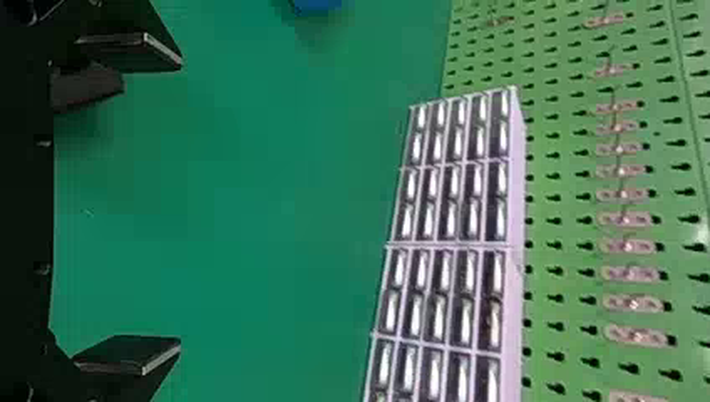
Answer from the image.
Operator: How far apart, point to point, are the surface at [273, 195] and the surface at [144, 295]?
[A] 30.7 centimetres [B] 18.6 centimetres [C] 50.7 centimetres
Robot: [B]
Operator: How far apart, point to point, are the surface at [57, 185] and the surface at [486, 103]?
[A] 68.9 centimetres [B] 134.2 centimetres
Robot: [A]
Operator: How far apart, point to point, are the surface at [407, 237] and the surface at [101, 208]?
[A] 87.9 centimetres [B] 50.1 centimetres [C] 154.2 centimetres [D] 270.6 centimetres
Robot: [B]
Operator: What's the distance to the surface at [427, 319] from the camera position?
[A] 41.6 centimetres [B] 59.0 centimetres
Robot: [B]
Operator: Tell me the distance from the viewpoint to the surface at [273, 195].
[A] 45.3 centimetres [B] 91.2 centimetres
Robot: [A]
